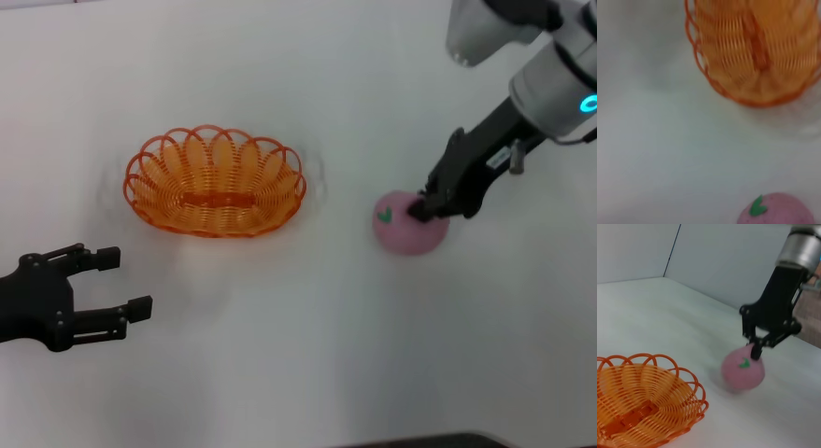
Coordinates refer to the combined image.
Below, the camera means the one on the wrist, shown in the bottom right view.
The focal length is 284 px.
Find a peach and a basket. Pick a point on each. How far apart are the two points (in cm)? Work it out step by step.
Peach: pixel (743, 372), depth ≈ 38.5 cm
Basket: pixel (627, 403), depth ≈ 30.9 cm
Gap across the image ≈ 14.7 cm
Depth gap = 38.5 - 30.9 = 7.6 cm
Total distance = √(gap across the image² + depth gap²) = √(14.7² + 7.6²) = 16.5 cm
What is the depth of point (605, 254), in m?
0.61
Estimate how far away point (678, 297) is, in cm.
75.0
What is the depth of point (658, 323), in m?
0.55
